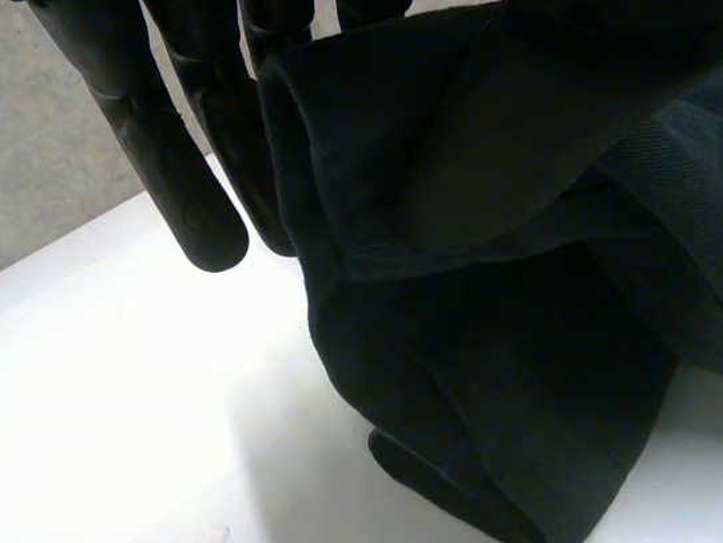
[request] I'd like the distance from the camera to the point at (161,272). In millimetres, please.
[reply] 458 mm
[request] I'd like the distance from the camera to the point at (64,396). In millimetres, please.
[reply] 349 mm
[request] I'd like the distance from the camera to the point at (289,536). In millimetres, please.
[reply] 203 mm
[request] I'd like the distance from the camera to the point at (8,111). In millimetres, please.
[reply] 599 mm
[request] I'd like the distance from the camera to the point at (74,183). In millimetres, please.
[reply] 658 mm
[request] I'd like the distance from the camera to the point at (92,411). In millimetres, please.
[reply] 323 mm
